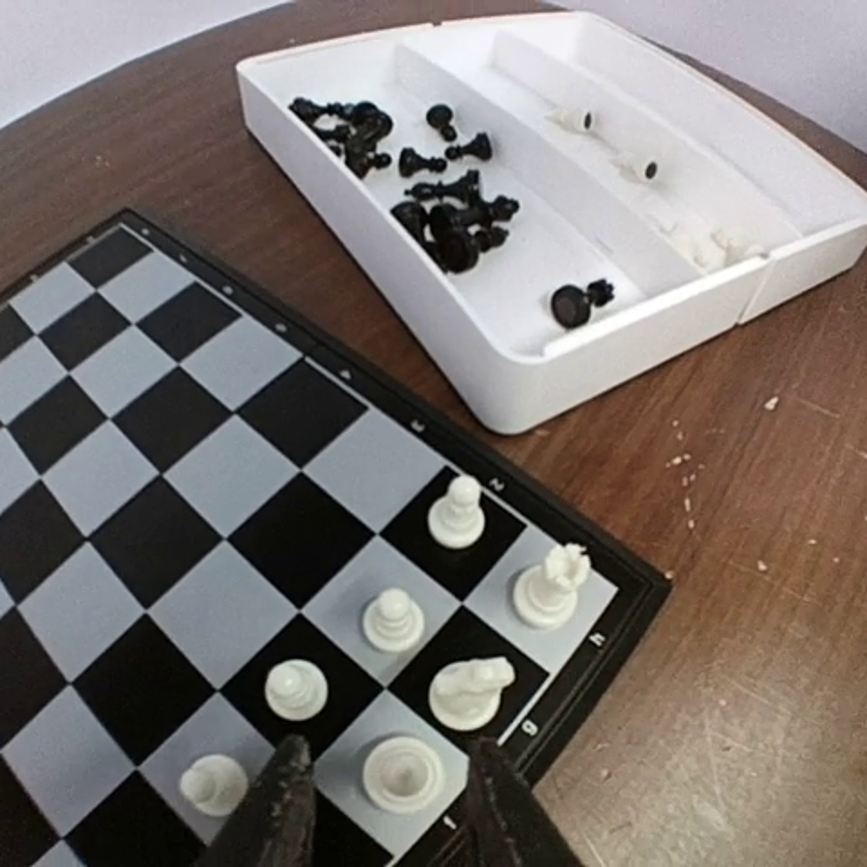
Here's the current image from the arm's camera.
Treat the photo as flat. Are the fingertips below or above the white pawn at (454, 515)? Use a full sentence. In the photo, the fingertips are below the white pawn at (454, 515).
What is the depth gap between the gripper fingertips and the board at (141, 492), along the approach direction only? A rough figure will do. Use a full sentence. The forward offset of the board at (141, 492) from the gripper's fingertips along the approach axis is 0.10 m.
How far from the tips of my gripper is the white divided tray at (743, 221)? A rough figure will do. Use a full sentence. The distance from the fingertips to the white divided tray at (743, 221) is 0.30 m.
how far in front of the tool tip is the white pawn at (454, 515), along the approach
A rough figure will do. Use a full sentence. In the gripper's forward direction, the gap from the tips to the white pawn at (454, 515) measures 0.08 m.
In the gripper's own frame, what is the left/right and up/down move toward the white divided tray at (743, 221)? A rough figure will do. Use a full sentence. The sideways and vertical offset from the gripper's axis to the white divided tray at (743, 221) is 0.18 m right and 0.09 m up.
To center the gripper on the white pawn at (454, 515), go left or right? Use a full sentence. The white pawn at (454, 515) lies to the gripper's right.
